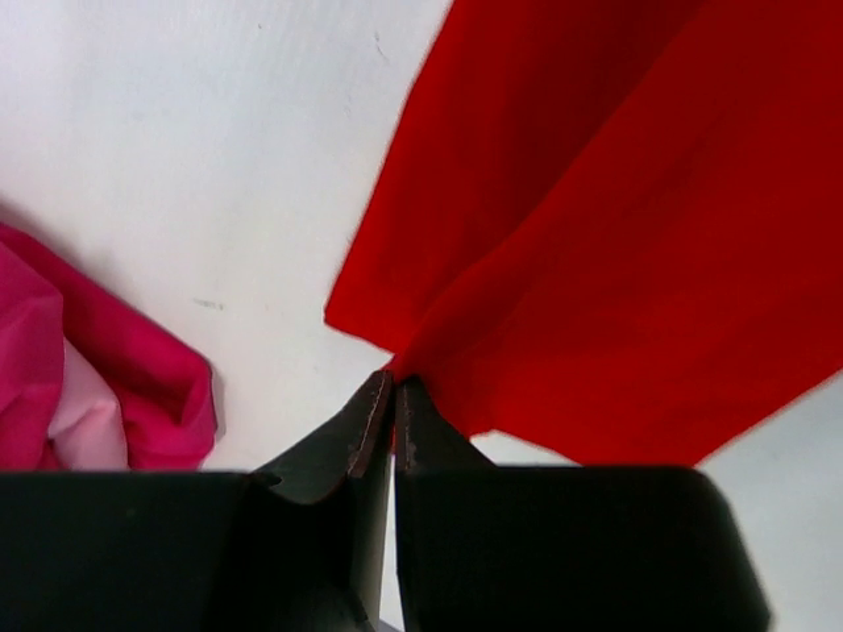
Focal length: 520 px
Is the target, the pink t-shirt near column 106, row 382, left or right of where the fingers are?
left
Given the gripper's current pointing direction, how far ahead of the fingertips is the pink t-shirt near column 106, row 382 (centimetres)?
6.5 cm
